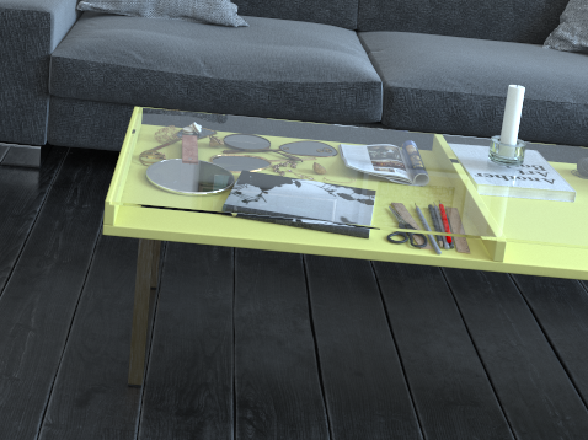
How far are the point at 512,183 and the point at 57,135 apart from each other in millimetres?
8733

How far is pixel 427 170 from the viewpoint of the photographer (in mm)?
11561

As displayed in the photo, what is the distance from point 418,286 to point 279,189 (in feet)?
28.4

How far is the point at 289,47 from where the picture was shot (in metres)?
3.28

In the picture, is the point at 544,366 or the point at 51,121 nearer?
the point at 544,366

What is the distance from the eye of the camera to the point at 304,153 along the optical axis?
11666 millimetres

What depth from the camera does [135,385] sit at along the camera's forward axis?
7.01 feet

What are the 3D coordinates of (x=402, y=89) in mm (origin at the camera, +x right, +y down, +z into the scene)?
(307, -369, 3080)

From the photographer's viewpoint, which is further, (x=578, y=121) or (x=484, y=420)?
(x=578, y=121)

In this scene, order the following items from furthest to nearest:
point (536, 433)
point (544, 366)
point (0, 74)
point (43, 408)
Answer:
point (0, 74) → point (544, 366) → point (536, 433) → point (43, 408)

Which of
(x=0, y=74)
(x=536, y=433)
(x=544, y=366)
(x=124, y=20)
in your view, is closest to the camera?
(x=536, y=433)

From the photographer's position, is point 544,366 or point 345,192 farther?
point 345,192

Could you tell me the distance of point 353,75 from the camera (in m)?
3.09

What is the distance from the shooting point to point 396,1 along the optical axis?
3728mm

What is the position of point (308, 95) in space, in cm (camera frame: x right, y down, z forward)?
(4, -35, 306)

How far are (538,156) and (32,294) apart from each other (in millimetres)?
9645

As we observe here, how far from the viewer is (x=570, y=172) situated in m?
11.4

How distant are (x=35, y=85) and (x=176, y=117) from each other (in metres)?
9.17

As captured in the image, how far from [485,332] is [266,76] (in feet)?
3.20

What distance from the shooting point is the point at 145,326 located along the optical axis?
209 cm

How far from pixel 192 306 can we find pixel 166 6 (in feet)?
4.26

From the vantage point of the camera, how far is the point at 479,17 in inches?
148

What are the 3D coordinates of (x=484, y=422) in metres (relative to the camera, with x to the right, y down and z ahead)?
(0.35, 0.37, 2.19)
